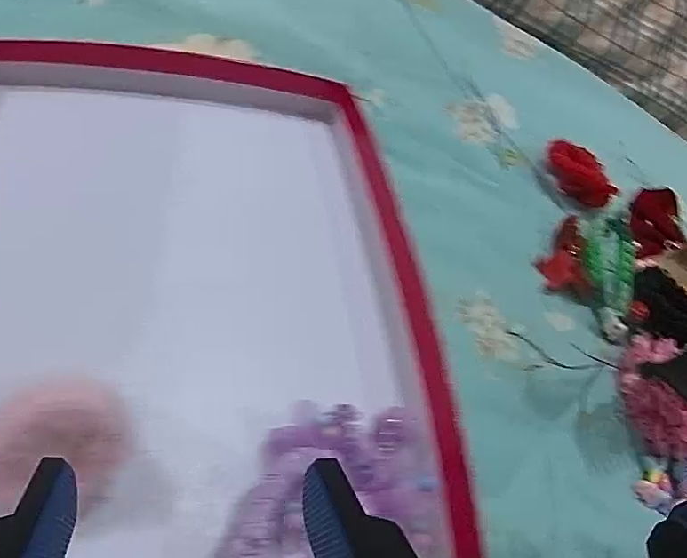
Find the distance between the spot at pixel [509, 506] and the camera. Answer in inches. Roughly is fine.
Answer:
9 inches, roughly.
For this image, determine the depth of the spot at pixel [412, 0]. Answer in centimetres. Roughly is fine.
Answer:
The camera is 42 centimetres from the spot at pixel [412, 0].
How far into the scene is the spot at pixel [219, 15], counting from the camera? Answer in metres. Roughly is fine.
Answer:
Somewhere near 0.33 metres.
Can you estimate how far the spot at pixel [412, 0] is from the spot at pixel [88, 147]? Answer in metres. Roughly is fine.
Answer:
roughly 0.30 metres
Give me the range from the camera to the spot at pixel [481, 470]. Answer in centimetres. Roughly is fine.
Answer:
I'd say 24 centimetres.
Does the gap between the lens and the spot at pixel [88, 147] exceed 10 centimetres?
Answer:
yes
